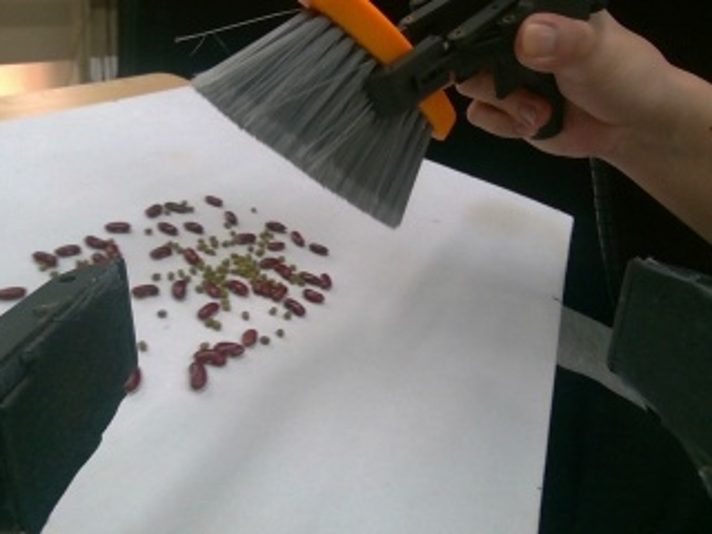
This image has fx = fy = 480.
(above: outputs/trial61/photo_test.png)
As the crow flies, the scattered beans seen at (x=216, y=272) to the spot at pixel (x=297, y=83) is 15.2 centimetres.
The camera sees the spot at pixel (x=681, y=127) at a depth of 29.1 centimetres.
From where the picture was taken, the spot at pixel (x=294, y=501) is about 20.4 centimetres away.
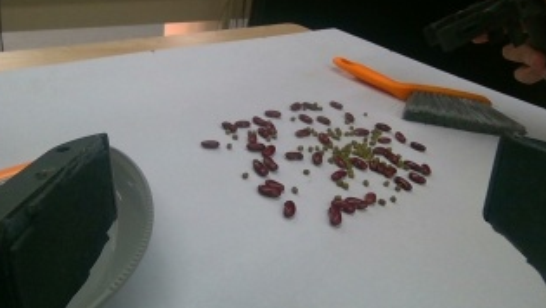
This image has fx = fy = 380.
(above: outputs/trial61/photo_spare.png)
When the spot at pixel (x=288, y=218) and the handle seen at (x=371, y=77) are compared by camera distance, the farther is the handle seen at (x=371, y=77).
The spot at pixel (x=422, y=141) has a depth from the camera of 39.1 centimetres.
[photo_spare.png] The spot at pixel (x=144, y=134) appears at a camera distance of 30.7 centimetres.
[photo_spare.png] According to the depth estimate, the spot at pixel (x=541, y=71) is 40.5 centimetres from the camera.
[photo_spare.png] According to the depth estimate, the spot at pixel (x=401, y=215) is 28.1 centimetres from the camera.
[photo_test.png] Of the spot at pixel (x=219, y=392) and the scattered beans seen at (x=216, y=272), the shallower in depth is the spot at pixel (x=219, y=392).
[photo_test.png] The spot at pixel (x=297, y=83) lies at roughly 20.9 centimetres from the camera.
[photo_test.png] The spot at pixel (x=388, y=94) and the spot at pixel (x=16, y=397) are 20.4 centimetres apart.
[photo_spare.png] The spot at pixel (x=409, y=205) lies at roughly 29.3 centimetres from the camera.
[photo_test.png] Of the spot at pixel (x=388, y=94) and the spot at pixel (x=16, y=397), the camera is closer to the spot at pixel (x=16, y=397).
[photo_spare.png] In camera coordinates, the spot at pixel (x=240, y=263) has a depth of 21.6 centimetres.
